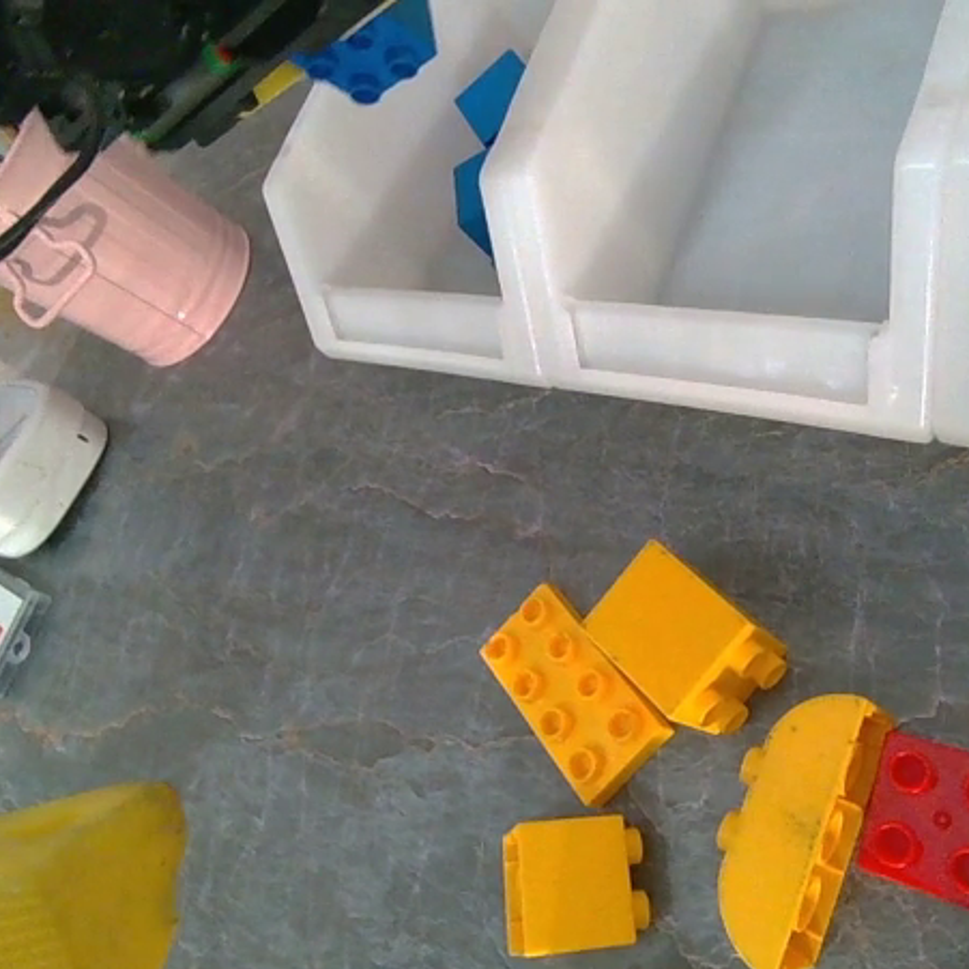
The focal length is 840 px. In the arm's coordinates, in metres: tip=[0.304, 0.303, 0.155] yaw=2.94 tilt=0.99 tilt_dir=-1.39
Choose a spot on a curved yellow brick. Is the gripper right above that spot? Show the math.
Curved yellow brick: at (808, 778)
Going straight down, the gripper lands at: (868, 860)
Offset right in the image ≈ -0.009 m
Offset up in the image ≈ 0.017 m
Image right, in the arm's axes = (cos(yaw), sin(yaw)) = (cos(2.94), sin(2.94)) = (-0.980, 0.200)
Image up, in the arm's axes = (-sin(yaw), cos(yaw)) = (-0.200, -0.980)
Move = offset right * image right + offset up * image up = -0.009 * (-0.980, 0.200) + 0.017 * (-0.200, -0.980) = (0.005, -0.018) m
New position = tip + move = (0.304, 0.303) + (0.005, -0.018) = (0.309, 0.285) m
Distance to move = sqrt(0.005^2 + (-0.018)^2) = 0.019 m
Lined up (within 0.02 m)? 0.019 < 0.02, so yes
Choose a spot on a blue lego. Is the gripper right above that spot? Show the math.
Blue lego: at (484, 102)
Going straight down, the gripper lands at: (868, 860)
Offset right in the image ≈ -0.109 m
Offset up in the image ≈ 0.283 m
Image right, in the arm's axes = (cos(yaw), sin(yaw)) = (cos(2.94), sin(2.94)) = (-0.980, 0.200)
Image up, in the arm's axes = (-sin(yaw), cos(yaw)) = (-0.200, -0.980)
Move = offset right * image right + offset up * image up = -0.109 * (-0.980, 0.200) + 0.283 * (-0.200, -0.980) = (0.050, -0.299) m
New position = tip + move = (0.304, 0.303) + (0.050, -0.299) = (0.354, 0.004) m
Distance to move = sqrt(0.050^2 + (-0.299)^2) = 0.303 m
Lined up (within 0.02 m)? 0.303 >= 0.02, so no
